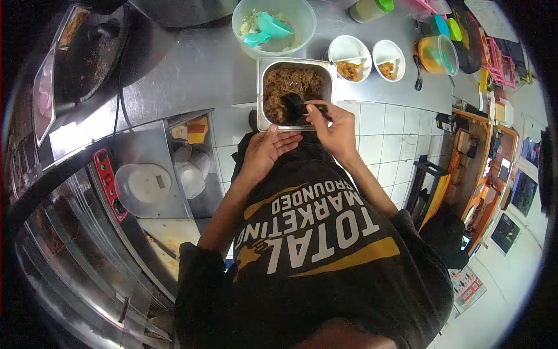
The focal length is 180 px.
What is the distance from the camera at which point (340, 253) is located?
21.3 cm

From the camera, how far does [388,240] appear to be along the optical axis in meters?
0.208

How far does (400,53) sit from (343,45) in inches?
8.13

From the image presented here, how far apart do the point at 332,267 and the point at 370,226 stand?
0.085m

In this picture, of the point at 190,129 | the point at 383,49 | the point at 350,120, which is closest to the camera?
the point at 350,120

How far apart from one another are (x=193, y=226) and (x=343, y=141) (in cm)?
54.2

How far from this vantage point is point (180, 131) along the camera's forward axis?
91.8 cm

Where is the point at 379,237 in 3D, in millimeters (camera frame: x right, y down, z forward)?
(142, 91, 216)

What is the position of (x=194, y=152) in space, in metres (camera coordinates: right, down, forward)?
(-0.540, -0.131, 1.045)

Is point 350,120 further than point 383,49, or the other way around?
point 383,49

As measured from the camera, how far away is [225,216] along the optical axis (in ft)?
1.192

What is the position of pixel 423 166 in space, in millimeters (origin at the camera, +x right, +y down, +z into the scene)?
(1698, -82, 1612)

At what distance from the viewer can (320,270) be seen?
0.196m

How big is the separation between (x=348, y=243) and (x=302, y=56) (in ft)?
1.421

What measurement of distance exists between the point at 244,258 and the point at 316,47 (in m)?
0.552

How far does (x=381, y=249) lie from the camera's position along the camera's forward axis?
199 millimetres

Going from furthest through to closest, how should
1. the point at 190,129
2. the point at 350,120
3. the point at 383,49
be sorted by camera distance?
the point at 190,129 > the point at 383,49 > the point at 350,120

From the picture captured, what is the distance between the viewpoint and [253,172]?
36.0 cm

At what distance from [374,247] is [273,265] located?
0.454ft

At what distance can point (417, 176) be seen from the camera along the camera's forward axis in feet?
5.597

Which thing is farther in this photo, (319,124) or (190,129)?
(190,129)

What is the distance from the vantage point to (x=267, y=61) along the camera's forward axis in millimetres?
309

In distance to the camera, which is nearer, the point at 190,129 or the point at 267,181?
the point at 267,181
